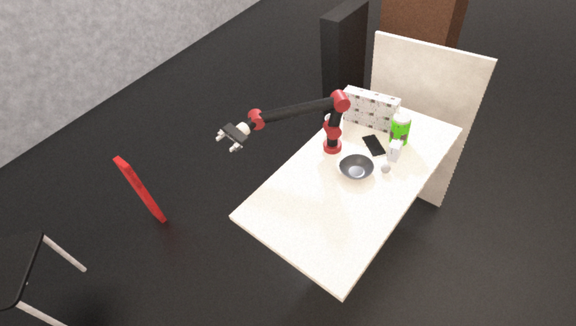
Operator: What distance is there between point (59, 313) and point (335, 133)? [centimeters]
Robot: 197
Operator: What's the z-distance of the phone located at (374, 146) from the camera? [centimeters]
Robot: 154
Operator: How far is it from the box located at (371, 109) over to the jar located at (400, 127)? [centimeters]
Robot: 18
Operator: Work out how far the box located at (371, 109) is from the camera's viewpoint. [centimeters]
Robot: 155
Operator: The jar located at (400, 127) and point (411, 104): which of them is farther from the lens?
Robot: point (411, 104)
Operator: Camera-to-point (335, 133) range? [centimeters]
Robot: 145
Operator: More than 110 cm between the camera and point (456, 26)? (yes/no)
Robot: yes
